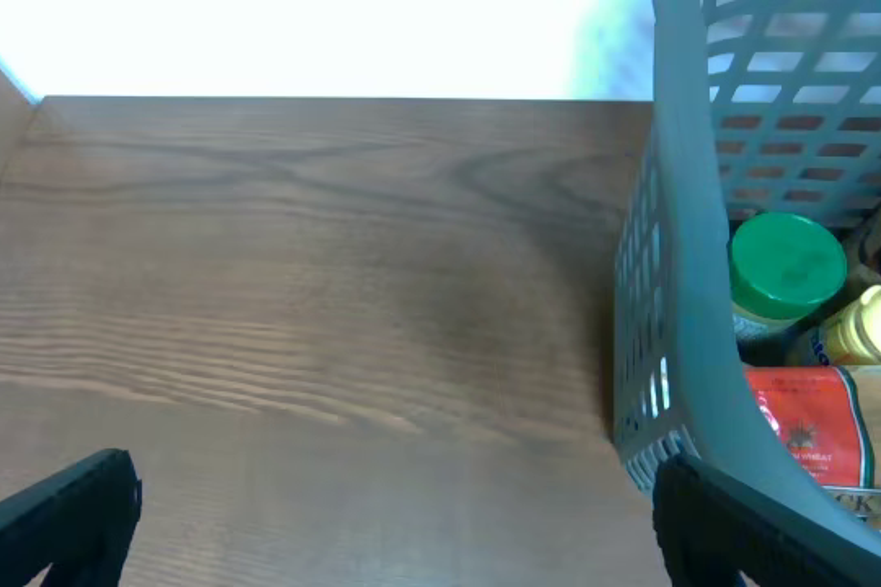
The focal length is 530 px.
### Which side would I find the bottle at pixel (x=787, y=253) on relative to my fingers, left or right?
Right.

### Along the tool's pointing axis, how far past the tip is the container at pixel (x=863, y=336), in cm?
About 18.7 cm.

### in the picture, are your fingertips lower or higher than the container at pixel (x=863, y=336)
Lower.

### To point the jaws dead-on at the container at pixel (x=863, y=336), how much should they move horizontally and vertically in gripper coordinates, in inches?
Right: 10.5 in, then down: 3.2 in.

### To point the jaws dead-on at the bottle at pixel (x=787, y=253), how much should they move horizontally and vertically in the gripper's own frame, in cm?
Right: 24.8 cm, then down: 5.0 cm.

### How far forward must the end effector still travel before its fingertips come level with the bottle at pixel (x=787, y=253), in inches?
About 9.4 in.

